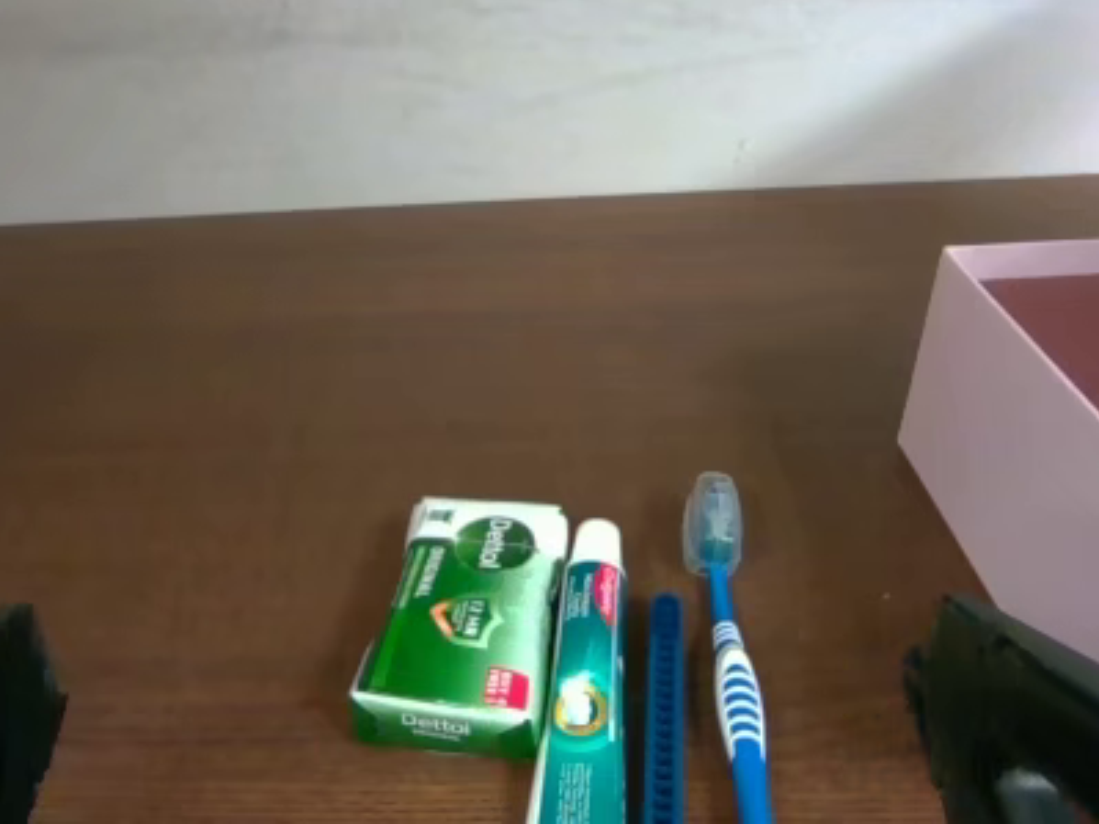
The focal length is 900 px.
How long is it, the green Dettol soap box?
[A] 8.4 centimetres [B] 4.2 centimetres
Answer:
[A] 8.4 centimetres
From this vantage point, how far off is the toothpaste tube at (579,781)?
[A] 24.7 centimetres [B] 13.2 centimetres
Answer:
[A] 24.7 centimetres
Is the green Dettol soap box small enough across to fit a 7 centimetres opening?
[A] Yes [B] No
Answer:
[A] Yes
